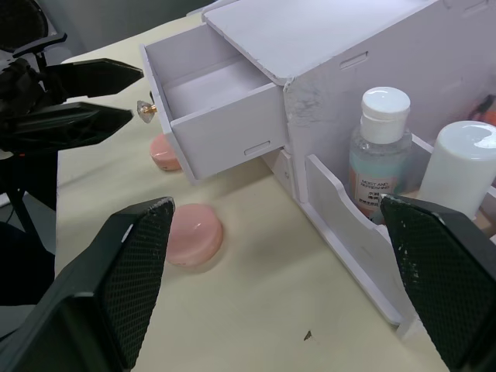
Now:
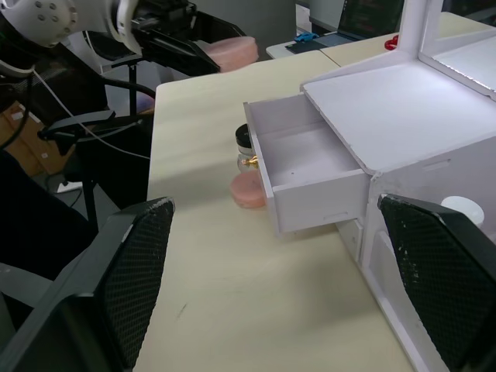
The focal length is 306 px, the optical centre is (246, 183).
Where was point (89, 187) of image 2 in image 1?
[17, 198]
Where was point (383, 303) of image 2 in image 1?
[328, 235]
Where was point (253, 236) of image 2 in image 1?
[182, 198]
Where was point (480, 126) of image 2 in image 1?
[394, 12]
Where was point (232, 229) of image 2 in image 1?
[158, 195]
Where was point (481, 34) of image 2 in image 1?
out of view
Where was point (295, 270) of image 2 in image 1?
[232, 224]
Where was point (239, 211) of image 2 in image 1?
[164, 176]
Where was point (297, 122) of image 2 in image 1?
[207, 59]
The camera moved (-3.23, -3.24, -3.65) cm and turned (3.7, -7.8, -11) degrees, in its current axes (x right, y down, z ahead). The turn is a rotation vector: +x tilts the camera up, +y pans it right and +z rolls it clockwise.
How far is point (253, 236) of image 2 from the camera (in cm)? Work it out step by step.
In image 1: (182, 198)
Lens distortion: small
With the camera's turn undone = (182, 198) rotated by (-3.7, 7.8, 11) degrees = (221, 209)
Parallax in x = 221 - 253 = -32 px
Pixels from centre = 221 - 246 = -25 px
Depth = (focal length * move right - pixels from centre * move ahead) / parallax = (306 * (-3.23) - (-25) * (-3.65)) / (-32) = (-988.38 - 91.25) / (-32) = -1079.63 / (-32) = 33.7 cm
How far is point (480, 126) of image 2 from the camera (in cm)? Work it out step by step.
In image 1: (394, 12)
Lens distortion: small
With the camera's turn undone = (394, 12) rotated by (-3.7, 7.8, 11) degrees = (474, 60)
Parallax in y = 60 - 126 = -66 px
Pixels from centre = 60 - 183 = -123 px
Depth = (focal length * move down - pixels from centre * move ahead) / parallax = (306 * (-3.24) - (-123) * (-3.65)) / (-66) = (-991.44 - 448.95) / (-66) = -1440.39 / (-66) = 21.8 cm
